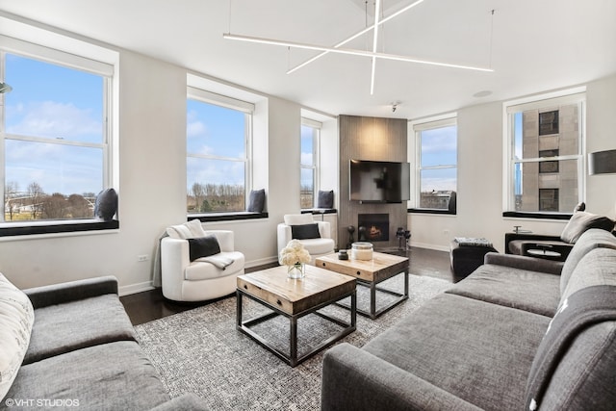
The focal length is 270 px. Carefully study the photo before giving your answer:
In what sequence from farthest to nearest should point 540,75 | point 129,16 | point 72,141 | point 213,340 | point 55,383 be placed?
point 540,75
point 72,141
point 129,16
point 213,340
point 55,383

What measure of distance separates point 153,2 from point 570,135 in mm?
6322

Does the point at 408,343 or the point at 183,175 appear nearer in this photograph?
the point at 408,343

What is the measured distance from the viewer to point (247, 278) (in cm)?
232

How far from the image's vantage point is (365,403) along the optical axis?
0.90m

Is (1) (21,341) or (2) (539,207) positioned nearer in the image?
(1) (21,341)

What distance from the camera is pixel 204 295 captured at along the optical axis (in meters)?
2.87

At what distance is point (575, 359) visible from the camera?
68cm

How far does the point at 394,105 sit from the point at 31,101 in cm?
524

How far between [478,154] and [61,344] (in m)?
6.20

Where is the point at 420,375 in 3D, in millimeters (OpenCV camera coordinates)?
(442, 671, 1064)

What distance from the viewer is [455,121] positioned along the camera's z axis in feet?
18.9

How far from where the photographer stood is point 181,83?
3693 mm

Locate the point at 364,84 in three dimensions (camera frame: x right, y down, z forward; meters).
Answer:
(0.89, -1.91, 4.25)

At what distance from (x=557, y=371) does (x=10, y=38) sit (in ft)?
15.9

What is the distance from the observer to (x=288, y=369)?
1.82 meters

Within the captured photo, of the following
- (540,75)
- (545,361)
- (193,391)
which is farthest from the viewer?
(540,75)

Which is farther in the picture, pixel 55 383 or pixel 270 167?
pixel 270 167

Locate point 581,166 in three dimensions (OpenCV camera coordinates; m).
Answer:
(4.56, -0.64, 4.50)

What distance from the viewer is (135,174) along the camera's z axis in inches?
131

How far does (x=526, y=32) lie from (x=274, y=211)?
401 centimetres

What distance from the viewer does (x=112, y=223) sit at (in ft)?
10.3

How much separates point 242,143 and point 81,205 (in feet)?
8.21
